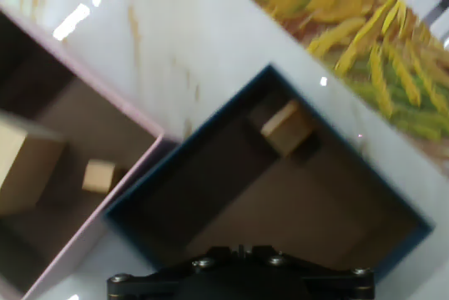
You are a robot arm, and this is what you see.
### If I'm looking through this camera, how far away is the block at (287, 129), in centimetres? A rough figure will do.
It's roughly 27 centimetres from the lens.

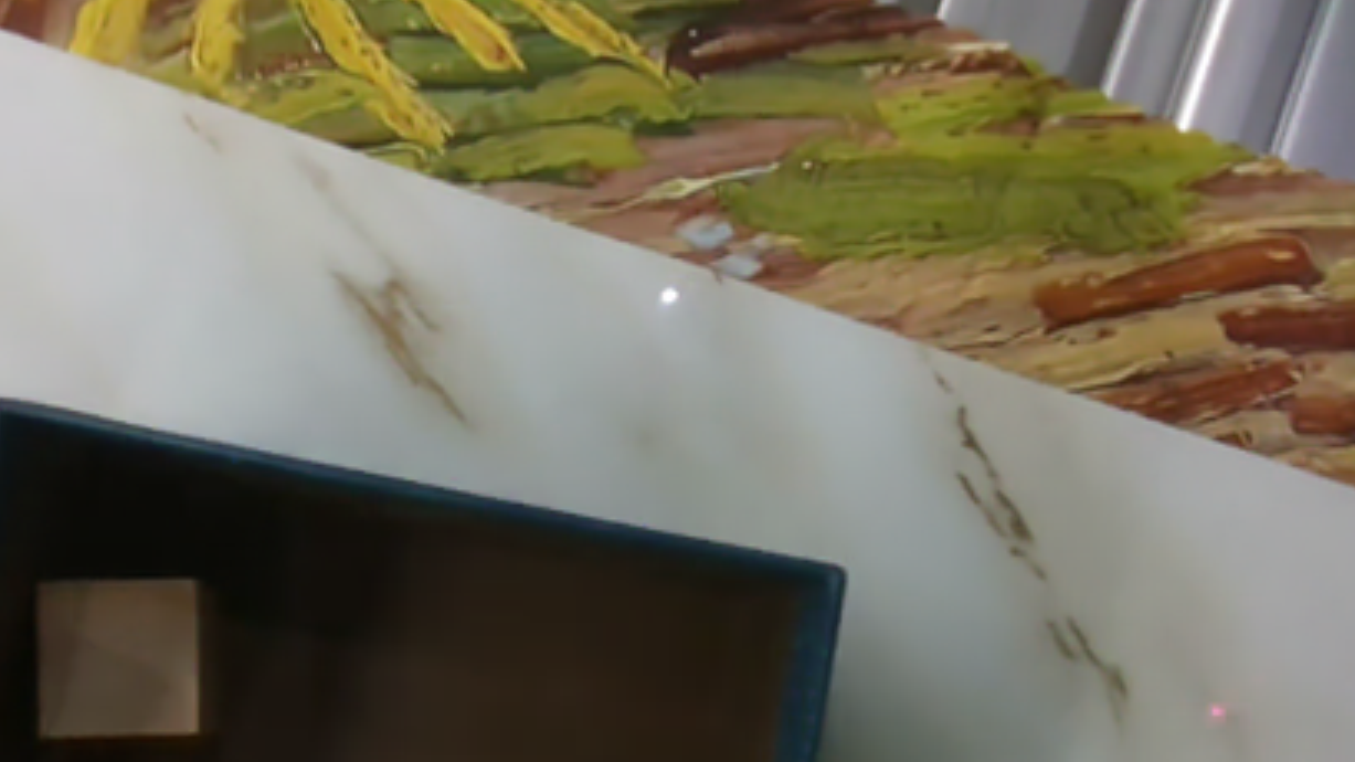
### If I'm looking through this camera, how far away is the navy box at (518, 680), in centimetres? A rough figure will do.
It's roughly 32 centimetres from the lens.

